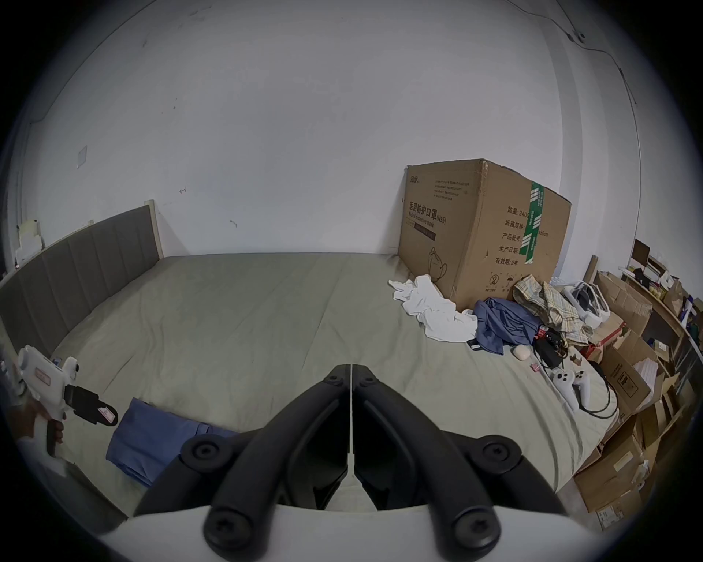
measured depth of pixel <244, 111>: 29.1 inches
pixel <461, 131> camera distance: 34.3 inches
lens-to-pixel <382, 286> distance: 31.3 inches
pixel <267, 217> depth value: 40.3 inches
estimated depth of pixel <455, 424>: 12.0 inches
